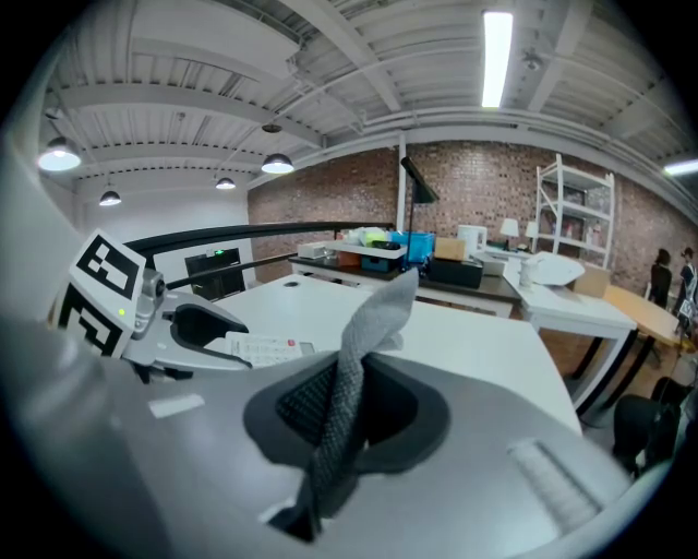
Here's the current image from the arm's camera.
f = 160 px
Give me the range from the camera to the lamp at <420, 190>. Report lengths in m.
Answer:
0.667m
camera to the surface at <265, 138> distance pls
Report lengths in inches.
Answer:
105.7in
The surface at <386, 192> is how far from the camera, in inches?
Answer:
104.1in
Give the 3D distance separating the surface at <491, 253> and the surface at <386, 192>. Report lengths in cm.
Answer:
190.6cm
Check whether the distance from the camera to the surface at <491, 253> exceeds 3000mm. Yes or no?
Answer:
no
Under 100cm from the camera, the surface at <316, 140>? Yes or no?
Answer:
no
